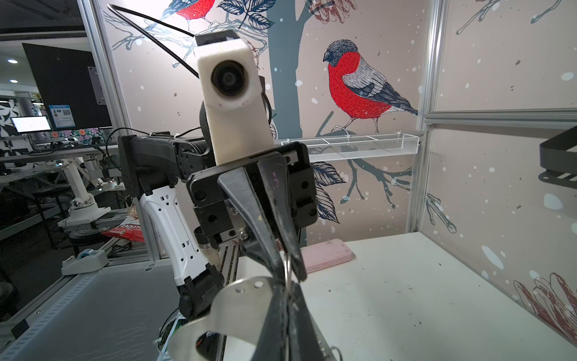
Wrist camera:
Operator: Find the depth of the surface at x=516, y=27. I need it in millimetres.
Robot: ~483 mm
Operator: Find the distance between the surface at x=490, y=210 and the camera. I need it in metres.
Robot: ~0.580 m
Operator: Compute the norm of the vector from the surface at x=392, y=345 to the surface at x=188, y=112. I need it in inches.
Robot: ~31.3 in
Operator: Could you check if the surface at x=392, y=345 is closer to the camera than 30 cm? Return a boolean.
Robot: False
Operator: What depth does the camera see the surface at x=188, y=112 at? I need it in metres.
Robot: ~0.659 m
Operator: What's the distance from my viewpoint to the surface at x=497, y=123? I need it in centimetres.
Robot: ~50.6 cm
